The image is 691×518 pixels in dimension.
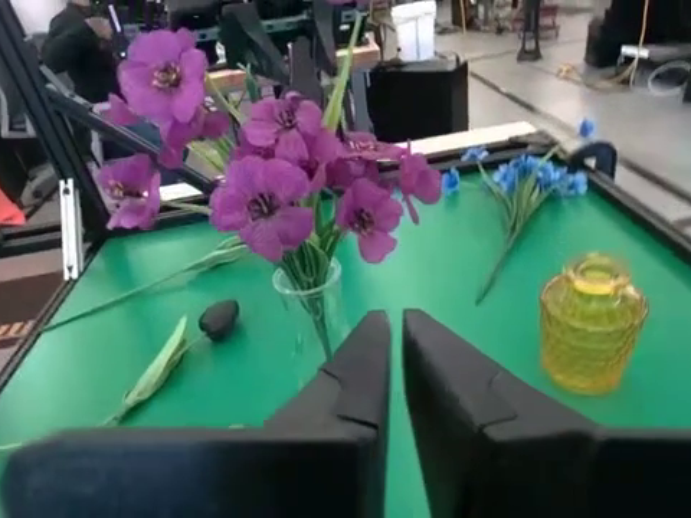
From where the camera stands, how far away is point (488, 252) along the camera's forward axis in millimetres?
540

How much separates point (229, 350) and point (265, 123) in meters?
0.328

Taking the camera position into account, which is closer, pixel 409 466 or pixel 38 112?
pixel 409 466

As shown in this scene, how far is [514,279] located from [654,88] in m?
3.569

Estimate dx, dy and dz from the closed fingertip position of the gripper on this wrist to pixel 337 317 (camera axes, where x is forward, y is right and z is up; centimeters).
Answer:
(21.6, -1.5, -2.3)

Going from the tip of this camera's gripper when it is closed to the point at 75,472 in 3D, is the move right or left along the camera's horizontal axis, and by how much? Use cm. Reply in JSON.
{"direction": "left", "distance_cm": 3.0}

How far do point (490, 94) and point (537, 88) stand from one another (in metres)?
0.355

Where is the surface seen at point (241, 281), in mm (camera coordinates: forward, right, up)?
(570, -128, -27)

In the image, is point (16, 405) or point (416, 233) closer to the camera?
point (16, 405)

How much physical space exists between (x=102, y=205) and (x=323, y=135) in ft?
2.089

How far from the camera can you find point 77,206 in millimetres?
673

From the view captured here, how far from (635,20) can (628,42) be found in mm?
150

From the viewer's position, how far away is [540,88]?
3.589m

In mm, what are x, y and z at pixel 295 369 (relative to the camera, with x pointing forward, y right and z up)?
(434, -47, -102)

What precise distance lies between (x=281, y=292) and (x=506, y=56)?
4844 millimetres

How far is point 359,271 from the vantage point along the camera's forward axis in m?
0.549

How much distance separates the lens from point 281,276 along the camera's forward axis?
313 millimetres

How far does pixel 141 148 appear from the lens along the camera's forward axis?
2.165ft

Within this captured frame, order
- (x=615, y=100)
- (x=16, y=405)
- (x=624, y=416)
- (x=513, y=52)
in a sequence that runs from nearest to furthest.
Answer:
(x=624, y=416)
(x=16, y=405)
(x=615, y=100)
(x=513, y=52)

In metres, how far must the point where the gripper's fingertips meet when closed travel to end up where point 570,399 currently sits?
0.319

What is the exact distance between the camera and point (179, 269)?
601mm

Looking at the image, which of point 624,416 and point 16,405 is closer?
point 624,416

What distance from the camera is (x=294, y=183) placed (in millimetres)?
177

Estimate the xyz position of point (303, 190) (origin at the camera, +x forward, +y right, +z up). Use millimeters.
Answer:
(180, -16, 26)

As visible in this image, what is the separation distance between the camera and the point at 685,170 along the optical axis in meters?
2.240

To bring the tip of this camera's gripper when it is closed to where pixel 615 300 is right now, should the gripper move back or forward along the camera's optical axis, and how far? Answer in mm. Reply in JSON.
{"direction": "forward", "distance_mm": 220}

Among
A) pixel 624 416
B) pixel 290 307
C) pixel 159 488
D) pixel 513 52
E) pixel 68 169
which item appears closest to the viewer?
pixel 159 488
